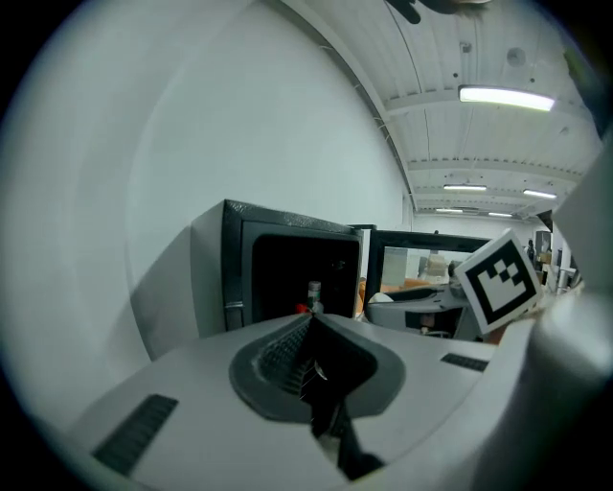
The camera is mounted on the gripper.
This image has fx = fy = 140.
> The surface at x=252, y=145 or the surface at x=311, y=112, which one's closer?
The surface at x=252, y=145.
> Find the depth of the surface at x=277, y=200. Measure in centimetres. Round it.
59 cm.
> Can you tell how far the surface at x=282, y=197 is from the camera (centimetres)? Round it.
60 cm.
